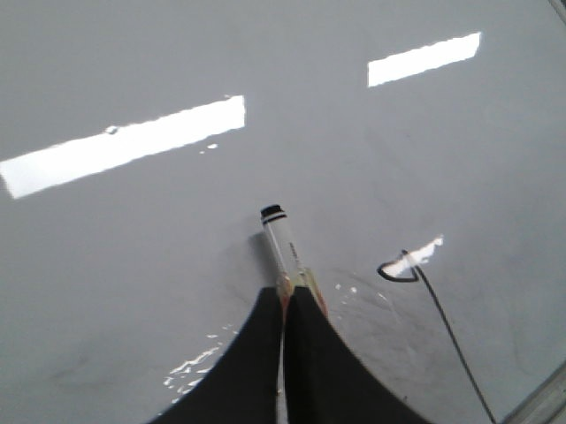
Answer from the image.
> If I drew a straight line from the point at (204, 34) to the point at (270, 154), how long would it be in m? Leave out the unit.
0.097
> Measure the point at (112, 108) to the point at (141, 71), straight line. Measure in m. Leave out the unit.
0.033
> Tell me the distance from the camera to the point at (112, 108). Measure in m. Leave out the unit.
0.264
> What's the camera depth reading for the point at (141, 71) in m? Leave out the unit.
0.279
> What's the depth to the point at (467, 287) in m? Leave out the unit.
0.328
